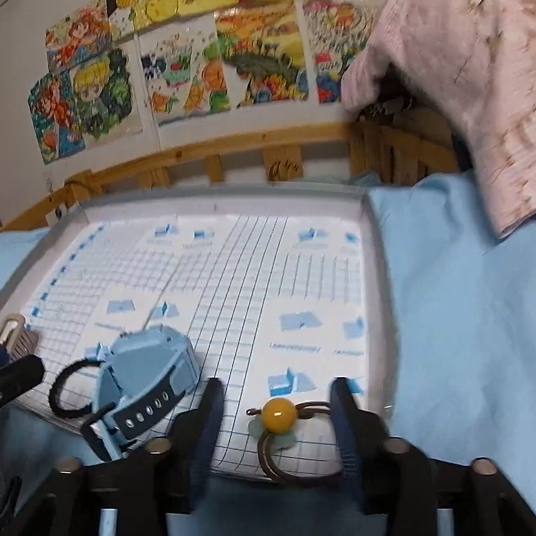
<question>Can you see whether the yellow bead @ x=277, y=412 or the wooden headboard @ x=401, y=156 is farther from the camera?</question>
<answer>The wooden headboard</answer>
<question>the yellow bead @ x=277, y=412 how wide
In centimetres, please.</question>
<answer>Roughly 1.7 cm</answer>
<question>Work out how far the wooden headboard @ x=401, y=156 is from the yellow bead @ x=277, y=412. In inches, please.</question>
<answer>Roughly 31.0 in</answer>
